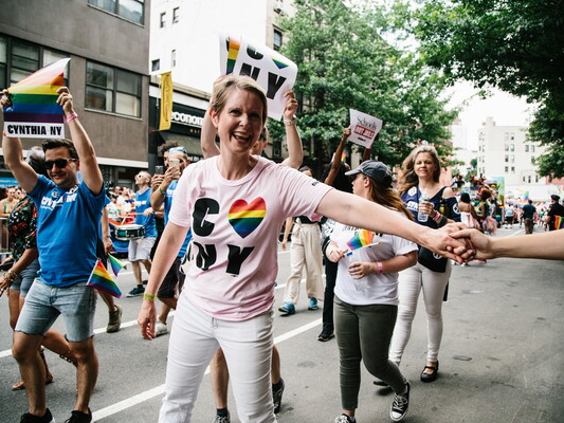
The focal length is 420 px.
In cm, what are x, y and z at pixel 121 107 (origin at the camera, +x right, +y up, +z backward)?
(-726, 471, -1886)

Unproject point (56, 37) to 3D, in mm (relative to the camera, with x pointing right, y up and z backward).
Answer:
(-8803, 6803, -16340)

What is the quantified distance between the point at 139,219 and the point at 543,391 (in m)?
6.74

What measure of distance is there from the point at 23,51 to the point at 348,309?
56.6 feet

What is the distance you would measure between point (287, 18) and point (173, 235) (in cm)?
2655

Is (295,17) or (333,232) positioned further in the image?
(295,17)

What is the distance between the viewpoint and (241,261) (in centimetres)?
218

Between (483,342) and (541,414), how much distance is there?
190cm

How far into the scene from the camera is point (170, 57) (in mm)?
30319

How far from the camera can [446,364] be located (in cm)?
454

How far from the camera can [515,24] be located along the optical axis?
9.14 meters

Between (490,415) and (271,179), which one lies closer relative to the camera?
(271,179)

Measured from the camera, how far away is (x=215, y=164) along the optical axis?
236cm

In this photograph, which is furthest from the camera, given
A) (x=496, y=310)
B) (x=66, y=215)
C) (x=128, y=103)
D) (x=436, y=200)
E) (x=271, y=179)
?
(x=128, y=103)

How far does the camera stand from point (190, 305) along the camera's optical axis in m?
2.29

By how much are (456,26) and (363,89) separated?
14109 mm

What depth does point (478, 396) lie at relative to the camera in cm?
378

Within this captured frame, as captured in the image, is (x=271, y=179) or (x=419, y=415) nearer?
(x=271, y=179)

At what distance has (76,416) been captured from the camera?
304 cm

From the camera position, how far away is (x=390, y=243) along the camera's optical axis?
10.5 feet

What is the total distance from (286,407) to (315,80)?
22.2 metres

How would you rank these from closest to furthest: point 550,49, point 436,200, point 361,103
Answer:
point 436,200 → point 550,49 → point 361,103

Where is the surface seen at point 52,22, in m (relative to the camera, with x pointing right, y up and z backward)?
(-8.87, 7.30, -16.17)
